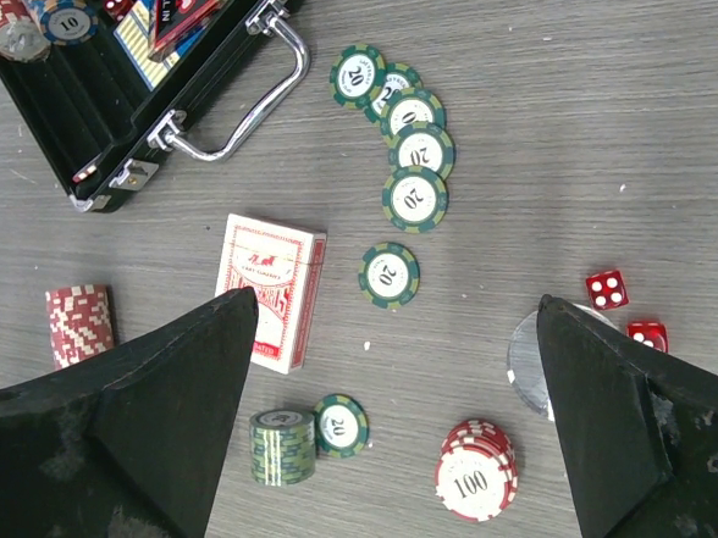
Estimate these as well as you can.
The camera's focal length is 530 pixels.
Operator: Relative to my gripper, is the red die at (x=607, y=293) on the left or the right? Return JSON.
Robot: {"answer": "right"}
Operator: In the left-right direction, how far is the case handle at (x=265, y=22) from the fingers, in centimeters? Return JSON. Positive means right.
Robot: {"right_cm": -8.1}
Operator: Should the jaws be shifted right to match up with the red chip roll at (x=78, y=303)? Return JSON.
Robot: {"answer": false}
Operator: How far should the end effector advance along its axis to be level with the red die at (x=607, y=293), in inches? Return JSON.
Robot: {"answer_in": 2.7}
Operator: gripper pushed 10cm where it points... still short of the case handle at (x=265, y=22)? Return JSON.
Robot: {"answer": true}
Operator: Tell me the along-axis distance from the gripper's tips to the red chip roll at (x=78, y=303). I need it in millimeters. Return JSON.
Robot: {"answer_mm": 129}
